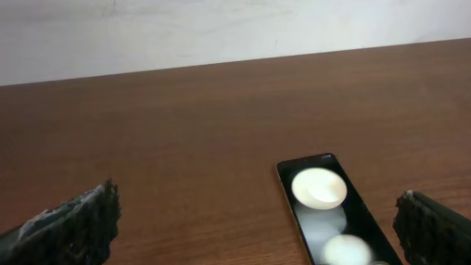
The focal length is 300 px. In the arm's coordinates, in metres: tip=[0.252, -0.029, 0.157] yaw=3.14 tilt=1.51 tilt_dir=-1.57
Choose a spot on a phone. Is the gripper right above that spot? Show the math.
Phone: pixel (342, 236)
Going straight down, the gripper lands: below the image
Gap right in the image ≈ 0.060 m
Gap up in the image ≈ 0.104 m
Image right, in the arm's axes = (cos(yaw), sin(yaw)) = (cos(3.14), sin(3.14)) = (-1.000, 0.002)
Image up, in the arm's axes = (-sin(yaw), cos(yaw)) = (-0.002, -1.000)
Move = gap right × image right + gap up × image up = 0.060 × (-1.000, 0.002) + 0.104 × (-0.002, -1.000) = (-0.060, -0.104) m
Goal = tip + move = (0.252, -0.029) + (-0.060, -0.104) = (0.192, -0.133) m
Length of the move = √((-0.060)² + (-0.104)²) = 0.120 m
Lined up (within 0.02 m)? 0.120 ≥ 0.02, so no
